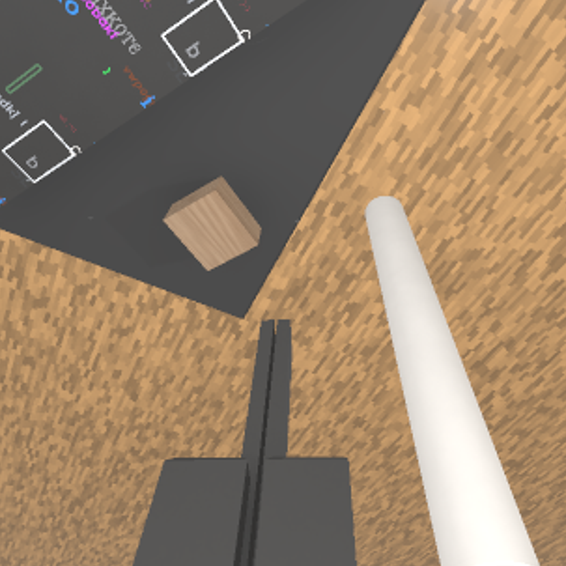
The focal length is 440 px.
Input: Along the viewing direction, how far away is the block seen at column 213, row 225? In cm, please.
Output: Approximately 22.2 cm.
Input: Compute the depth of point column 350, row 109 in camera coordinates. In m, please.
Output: Approximately 0.197 m.
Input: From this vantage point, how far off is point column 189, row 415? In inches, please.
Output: Approximately 59.4 in.
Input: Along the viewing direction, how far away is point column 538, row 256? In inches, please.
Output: Approximately 42.0 in.
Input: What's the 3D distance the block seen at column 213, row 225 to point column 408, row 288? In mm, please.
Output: Approximately 559 mm.
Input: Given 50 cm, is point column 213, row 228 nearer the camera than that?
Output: Yes.
